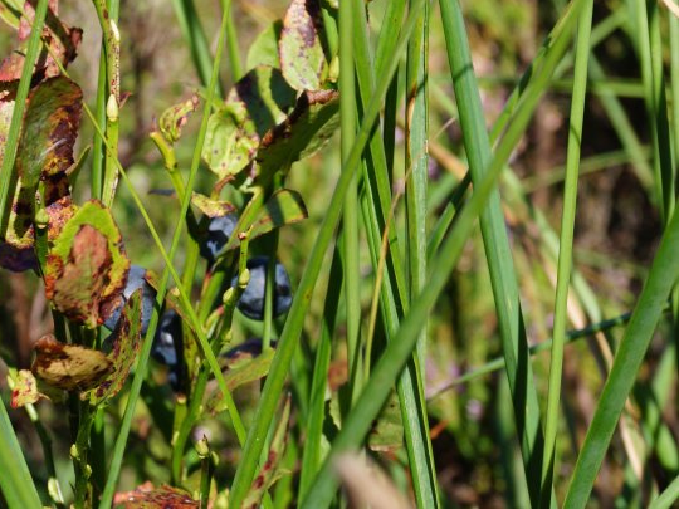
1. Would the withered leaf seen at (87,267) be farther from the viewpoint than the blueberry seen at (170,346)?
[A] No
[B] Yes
[A] No
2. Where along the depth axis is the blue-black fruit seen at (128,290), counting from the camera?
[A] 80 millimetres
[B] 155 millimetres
[B] 155 millimetres
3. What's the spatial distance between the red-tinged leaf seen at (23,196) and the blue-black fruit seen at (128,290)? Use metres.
0.017 metres
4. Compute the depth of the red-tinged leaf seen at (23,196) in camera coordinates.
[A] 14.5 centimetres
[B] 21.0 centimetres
[A] 14.5 centimetres
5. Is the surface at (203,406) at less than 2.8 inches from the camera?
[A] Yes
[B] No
[B] No
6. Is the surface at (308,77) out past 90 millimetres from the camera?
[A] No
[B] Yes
[B] Yes
